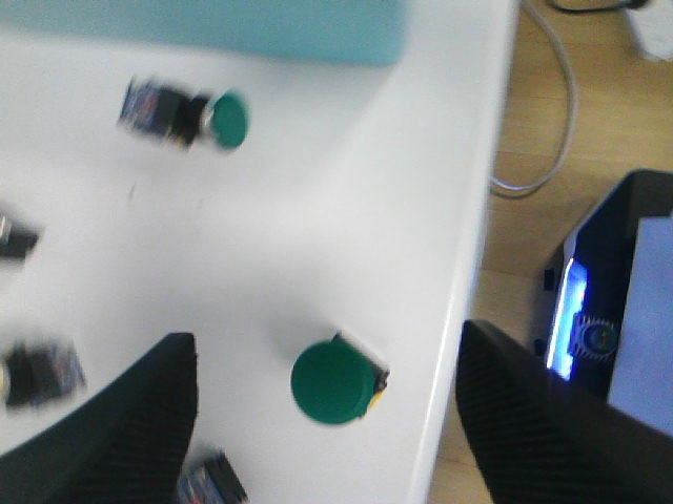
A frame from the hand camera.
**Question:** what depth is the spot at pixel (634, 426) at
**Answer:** Somewhere near 7.3 cm.

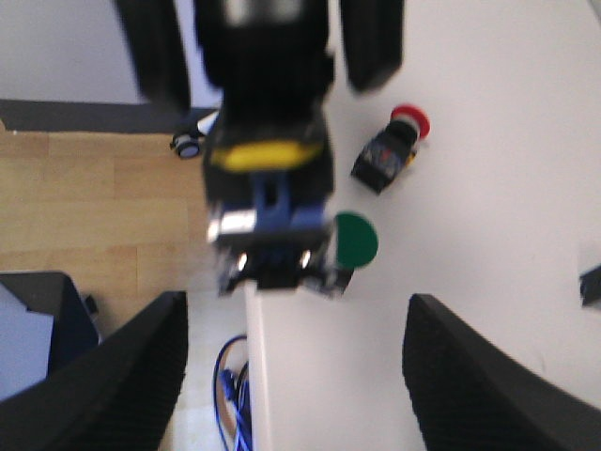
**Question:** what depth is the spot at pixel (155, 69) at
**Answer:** Somewhere near 8.0 cm.

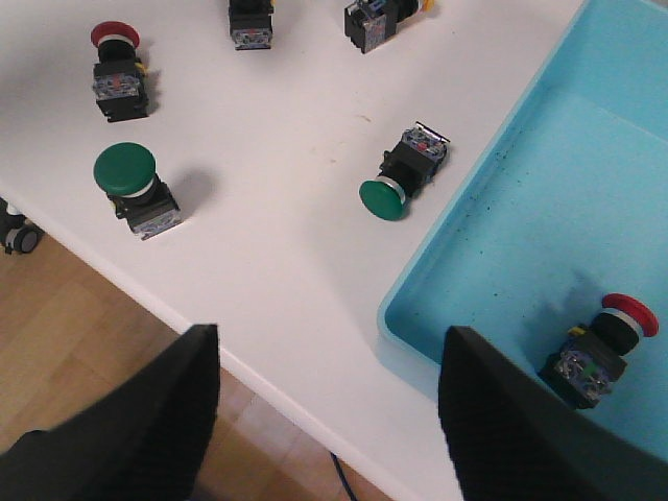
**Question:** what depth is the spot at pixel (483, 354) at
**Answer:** Somewhere near 9.9 cm.

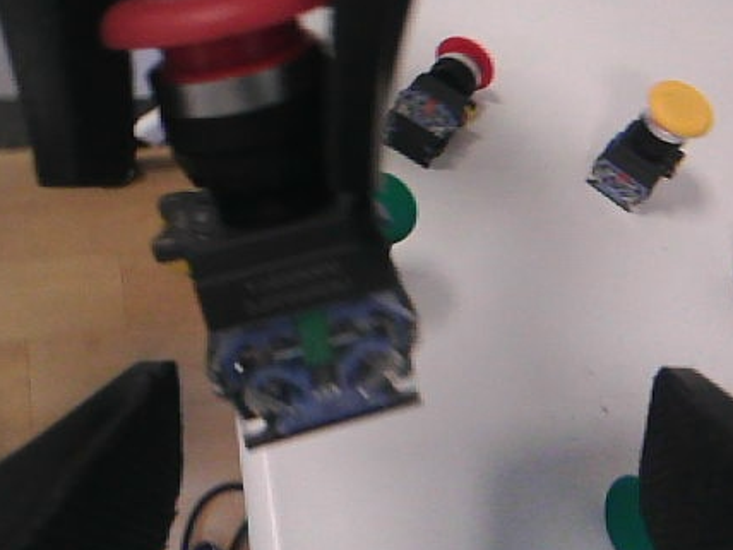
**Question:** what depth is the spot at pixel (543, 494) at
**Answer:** Somewhere near 40.1 cm.

